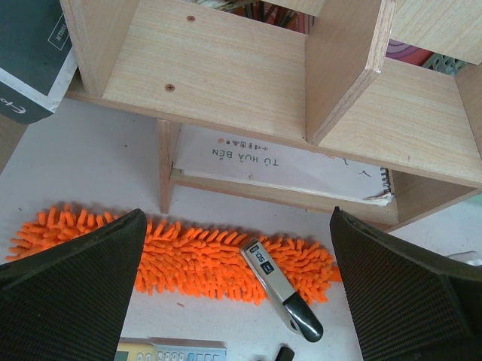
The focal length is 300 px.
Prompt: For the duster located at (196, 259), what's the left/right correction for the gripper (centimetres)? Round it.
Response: 6 cm left

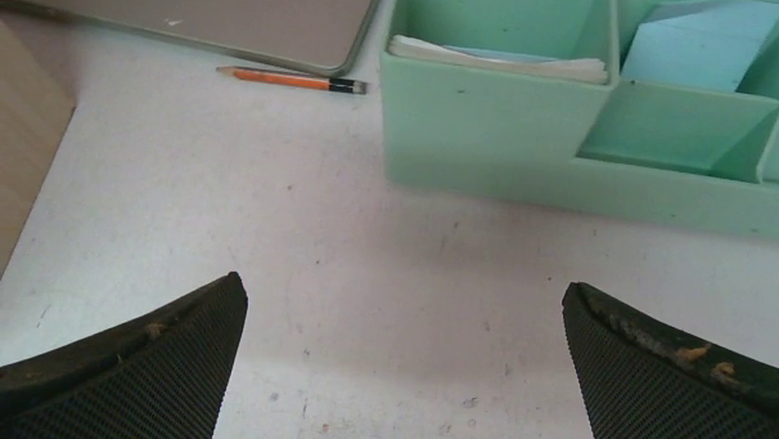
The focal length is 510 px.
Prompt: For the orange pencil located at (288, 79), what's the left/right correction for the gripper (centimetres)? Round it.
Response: 7 cm left

